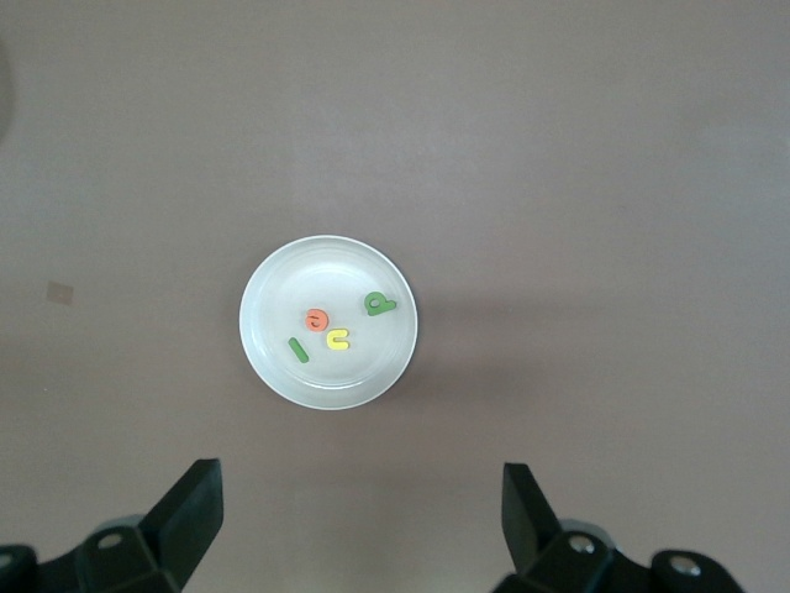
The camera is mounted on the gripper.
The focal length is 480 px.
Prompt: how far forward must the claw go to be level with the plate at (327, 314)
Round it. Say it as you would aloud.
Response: Thirty-nine centimetres.

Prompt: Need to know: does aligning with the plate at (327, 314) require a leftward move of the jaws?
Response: Yep.

